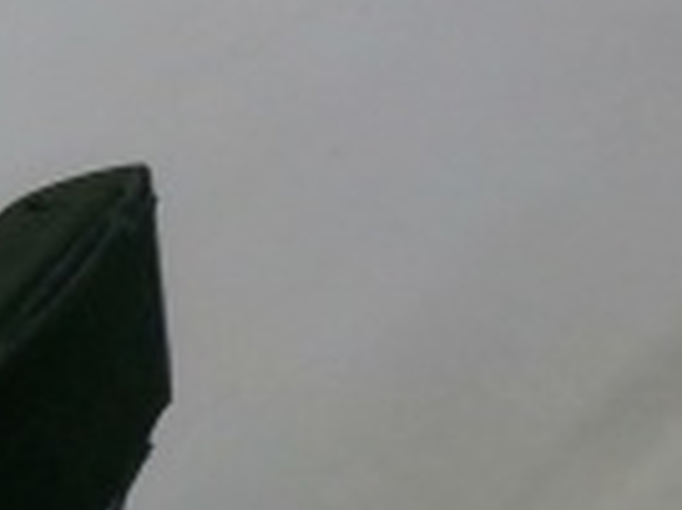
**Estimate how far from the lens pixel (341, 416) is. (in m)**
~0.245 m

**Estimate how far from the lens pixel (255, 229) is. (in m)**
~0.279 m

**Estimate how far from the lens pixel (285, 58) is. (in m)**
~0.317 m

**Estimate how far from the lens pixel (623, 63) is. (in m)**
~0.313 m

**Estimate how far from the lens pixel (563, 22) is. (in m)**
~0.324 m

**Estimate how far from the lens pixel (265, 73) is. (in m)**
~0.313 m

